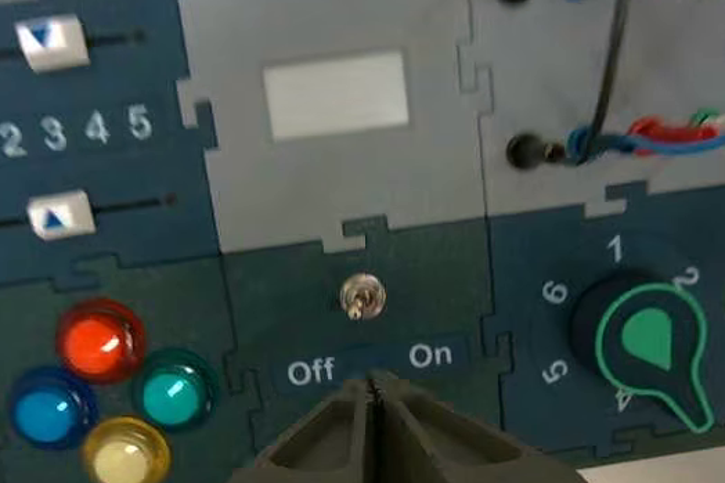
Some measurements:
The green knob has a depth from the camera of 218 mm.
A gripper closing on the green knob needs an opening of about 50 mm.
